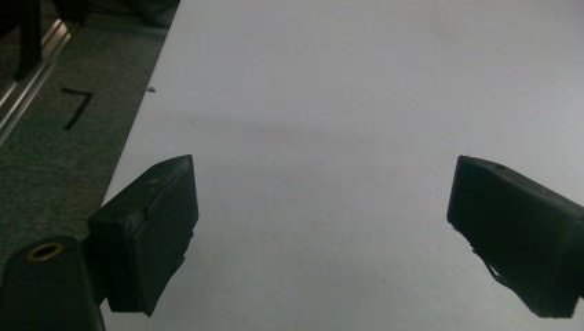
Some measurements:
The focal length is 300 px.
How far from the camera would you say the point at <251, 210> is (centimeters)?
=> 14.3 centimeters
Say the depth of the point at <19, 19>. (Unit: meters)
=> 1.058 meters
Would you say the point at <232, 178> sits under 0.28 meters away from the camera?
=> yes
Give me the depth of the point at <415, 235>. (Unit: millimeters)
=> 145 millimeters
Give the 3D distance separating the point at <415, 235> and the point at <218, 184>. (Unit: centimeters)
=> 10.0 centimeters
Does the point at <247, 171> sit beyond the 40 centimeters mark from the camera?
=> no
